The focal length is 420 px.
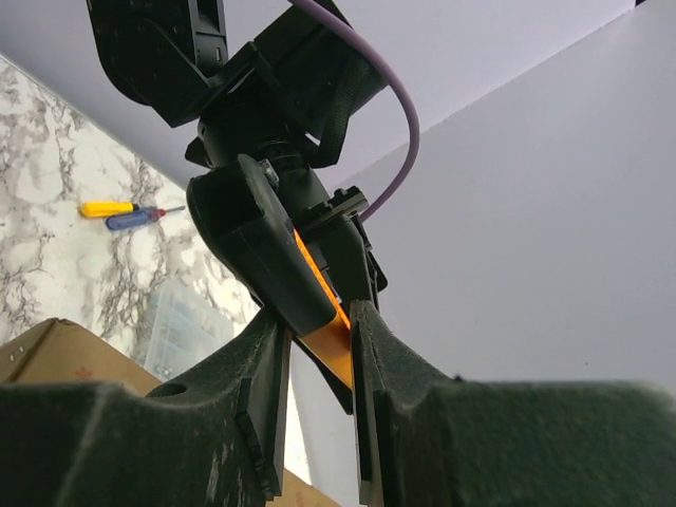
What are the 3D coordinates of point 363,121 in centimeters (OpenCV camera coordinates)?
(4.7, -28.2, 86.6)

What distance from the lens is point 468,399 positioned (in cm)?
3.3

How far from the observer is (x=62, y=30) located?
58.1 centimetres

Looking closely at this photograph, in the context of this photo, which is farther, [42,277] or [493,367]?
[493,367]

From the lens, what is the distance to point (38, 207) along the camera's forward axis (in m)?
0.479

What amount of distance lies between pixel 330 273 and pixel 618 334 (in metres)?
0.602

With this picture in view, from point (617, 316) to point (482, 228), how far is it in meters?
0.264

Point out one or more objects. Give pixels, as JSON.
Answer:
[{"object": "small clear plastic case", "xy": [190, 327]}]

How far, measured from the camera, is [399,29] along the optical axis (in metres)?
0.724

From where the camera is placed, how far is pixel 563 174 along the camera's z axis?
0.754 meters

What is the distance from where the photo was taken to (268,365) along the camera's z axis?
3.89 inches

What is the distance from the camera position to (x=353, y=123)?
2.823 ft

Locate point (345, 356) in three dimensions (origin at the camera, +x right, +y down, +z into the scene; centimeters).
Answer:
(0.2, 3.5, 14.4)

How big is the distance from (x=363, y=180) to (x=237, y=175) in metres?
0.881

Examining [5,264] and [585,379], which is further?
[585,379]

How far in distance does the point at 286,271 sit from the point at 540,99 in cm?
90.4

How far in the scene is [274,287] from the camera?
11.1 centimetres

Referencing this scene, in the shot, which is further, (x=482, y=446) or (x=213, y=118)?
(x=213, y=118)
